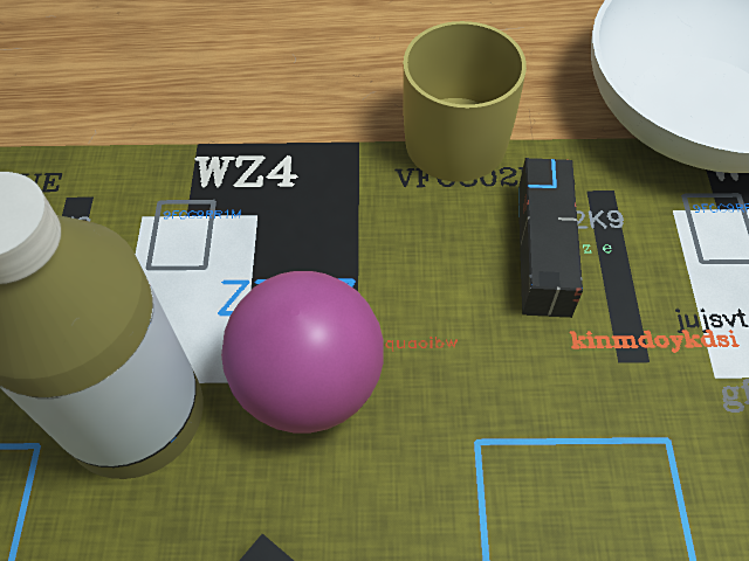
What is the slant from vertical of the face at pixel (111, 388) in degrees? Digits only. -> 0
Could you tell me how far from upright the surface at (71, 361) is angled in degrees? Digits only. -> 30
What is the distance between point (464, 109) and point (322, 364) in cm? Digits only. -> 14
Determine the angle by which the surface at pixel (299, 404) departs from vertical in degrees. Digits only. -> 26
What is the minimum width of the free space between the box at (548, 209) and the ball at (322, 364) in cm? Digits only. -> 7
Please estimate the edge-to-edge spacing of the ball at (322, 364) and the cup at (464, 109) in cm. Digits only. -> 10
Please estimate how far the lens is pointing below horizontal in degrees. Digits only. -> 58
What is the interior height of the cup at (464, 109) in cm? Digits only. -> 5
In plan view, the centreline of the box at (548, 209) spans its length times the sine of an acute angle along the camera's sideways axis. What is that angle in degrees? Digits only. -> 5
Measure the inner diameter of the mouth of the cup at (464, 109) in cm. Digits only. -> 5
